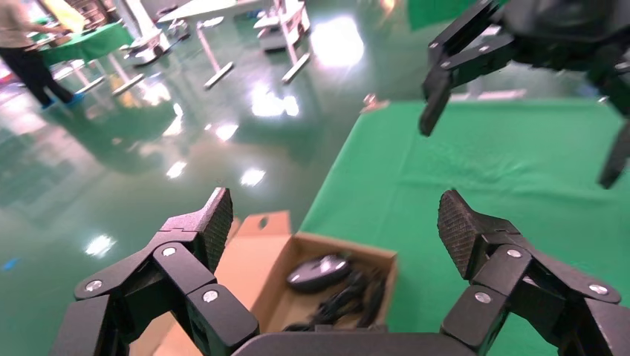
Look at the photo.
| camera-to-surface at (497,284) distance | 3.5 inches |
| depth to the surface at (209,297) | 3.4 inches |
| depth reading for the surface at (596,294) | 3.5 inches |
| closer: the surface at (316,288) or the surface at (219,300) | the surface at (219,300) |
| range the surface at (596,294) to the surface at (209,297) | 4.2 inches |
